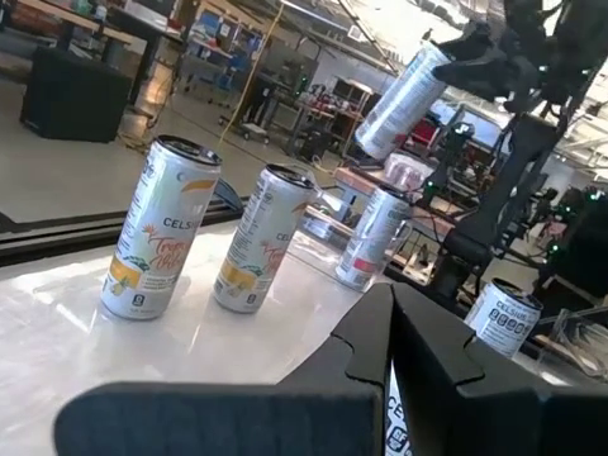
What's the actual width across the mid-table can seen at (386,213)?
It measures about 2.3 inches.
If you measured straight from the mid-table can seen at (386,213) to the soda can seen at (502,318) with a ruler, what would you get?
My estimate is 10.8 inches.
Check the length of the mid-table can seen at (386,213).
around 6.4 inches
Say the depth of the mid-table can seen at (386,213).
I'd say 24.4 inches.
